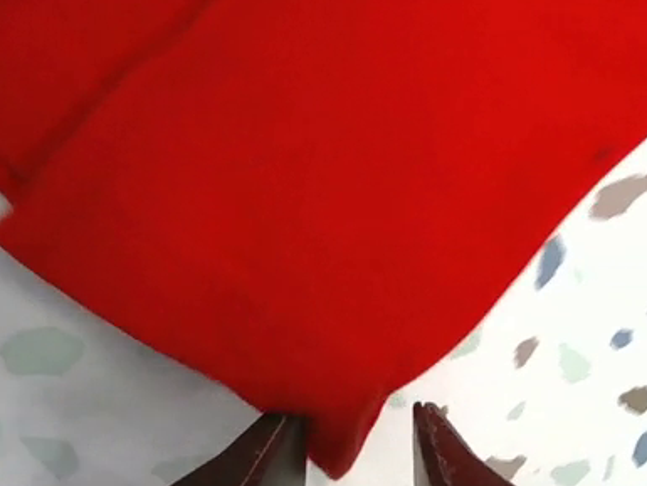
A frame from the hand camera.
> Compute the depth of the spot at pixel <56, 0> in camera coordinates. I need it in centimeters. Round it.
Its depth is about 13 cm.
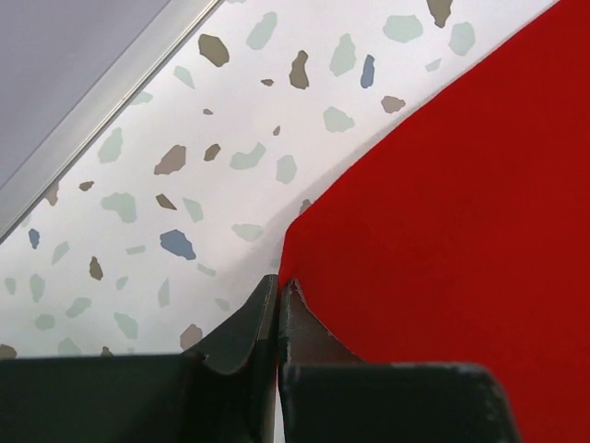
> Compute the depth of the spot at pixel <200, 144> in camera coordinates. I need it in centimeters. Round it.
Its depth is about 19 cm.
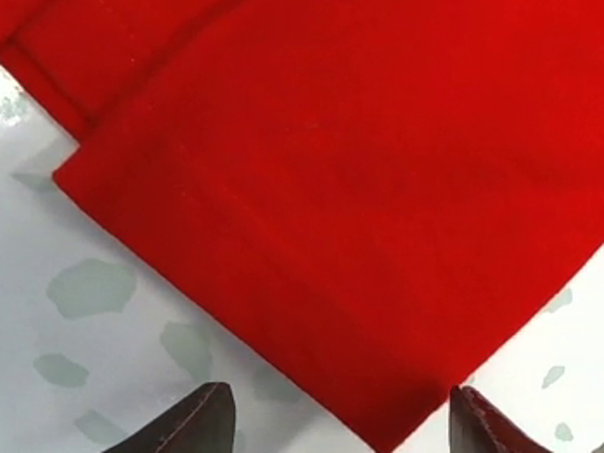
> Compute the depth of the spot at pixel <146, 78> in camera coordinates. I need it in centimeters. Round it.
Its depth is about 14 cm.
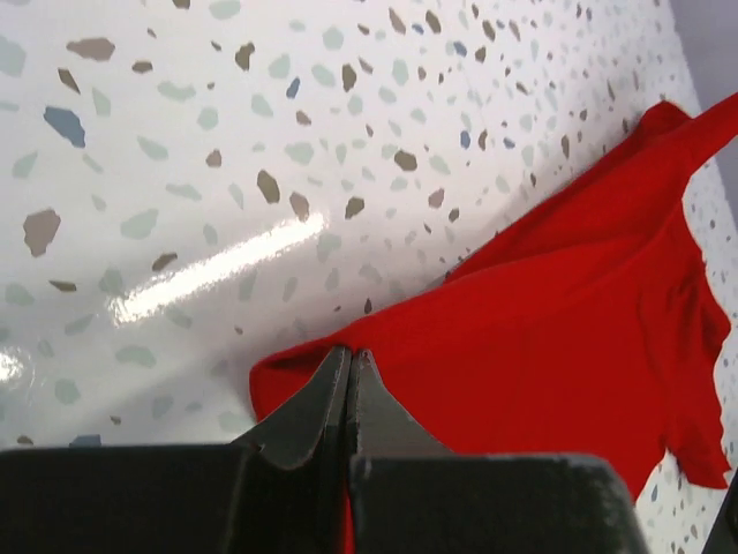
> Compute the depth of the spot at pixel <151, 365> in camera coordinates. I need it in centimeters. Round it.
Its depth is about 22 cm.
